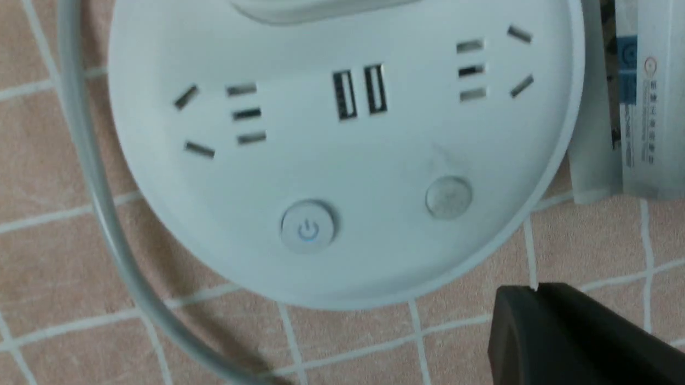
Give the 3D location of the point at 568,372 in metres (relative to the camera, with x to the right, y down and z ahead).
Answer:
(0.036, 0.029, 0.078)

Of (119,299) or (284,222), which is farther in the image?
(119,299)

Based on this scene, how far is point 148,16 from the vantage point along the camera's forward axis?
0.13m

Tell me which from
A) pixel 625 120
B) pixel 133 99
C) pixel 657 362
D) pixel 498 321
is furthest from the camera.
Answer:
pixel 625 120

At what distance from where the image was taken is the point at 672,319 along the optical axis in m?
0.21

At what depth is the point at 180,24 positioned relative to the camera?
0.13 meters

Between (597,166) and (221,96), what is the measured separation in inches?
5.16

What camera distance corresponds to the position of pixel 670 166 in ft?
0.49

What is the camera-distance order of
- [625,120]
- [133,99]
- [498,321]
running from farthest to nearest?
[625,120] > [133,99] > [498,321]

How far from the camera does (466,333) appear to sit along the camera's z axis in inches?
7.83

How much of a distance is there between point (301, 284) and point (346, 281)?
0.047 feet

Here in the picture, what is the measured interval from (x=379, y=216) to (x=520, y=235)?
0.229 ft

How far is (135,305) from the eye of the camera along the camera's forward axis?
180 millimetres

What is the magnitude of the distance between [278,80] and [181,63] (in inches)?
1.00

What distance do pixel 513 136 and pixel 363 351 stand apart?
0.10 meters

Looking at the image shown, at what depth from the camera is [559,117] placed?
153 millimetres

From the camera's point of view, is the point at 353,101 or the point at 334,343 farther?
the point at 334,343

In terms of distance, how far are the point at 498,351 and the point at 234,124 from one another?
0.09 meters

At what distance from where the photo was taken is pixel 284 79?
13.6 cm

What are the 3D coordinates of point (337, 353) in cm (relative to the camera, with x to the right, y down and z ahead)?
(-0.2, 6.3, 19.4)

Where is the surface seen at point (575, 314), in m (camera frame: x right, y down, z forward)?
(0.046, 0.024, 0.098)

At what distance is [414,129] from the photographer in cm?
14.5

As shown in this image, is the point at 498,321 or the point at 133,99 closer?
the point at 498,321
